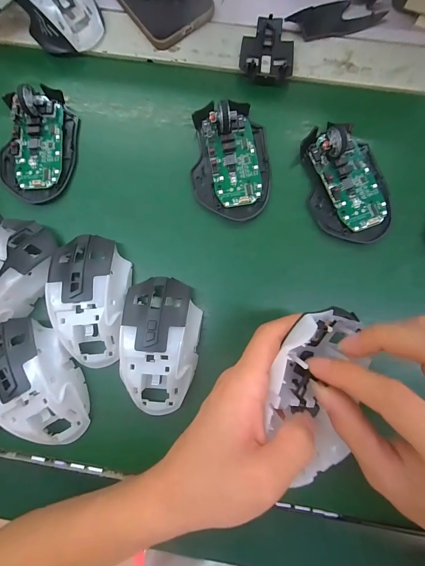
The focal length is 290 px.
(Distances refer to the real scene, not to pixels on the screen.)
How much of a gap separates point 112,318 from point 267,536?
27.7 centimetres

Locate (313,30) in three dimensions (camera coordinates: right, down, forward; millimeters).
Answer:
(102, -255, 296)

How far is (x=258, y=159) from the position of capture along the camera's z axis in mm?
280

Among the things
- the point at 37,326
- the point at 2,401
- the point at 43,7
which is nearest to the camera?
the point at 2,401

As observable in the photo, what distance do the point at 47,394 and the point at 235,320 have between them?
0.17 m

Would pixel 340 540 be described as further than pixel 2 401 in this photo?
Yes

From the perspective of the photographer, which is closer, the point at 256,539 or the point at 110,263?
the point at 110,263

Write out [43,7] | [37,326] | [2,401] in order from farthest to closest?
[43,7]
[37,326]
[2,401]

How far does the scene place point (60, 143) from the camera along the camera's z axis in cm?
28.9

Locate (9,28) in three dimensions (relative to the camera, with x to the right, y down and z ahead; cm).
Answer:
(-21.7, -27.2, 31.2)

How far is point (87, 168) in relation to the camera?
29.0 cm

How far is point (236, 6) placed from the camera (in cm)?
30.6

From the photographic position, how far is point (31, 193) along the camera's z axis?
0.931ft

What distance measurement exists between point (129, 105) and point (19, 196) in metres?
0.14

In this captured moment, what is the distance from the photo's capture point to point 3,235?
9.45 inches

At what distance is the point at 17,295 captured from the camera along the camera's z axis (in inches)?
10.01

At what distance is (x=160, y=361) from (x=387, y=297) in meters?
0.21

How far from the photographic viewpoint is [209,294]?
27.8 cm

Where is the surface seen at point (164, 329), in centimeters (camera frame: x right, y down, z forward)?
(-3.8, 3.8, 23.6)

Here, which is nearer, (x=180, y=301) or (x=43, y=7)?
(x=180, y=301)

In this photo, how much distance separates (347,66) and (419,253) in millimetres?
202

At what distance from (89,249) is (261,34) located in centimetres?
27.5

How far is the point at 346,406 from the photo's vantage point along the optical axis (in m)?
0.17
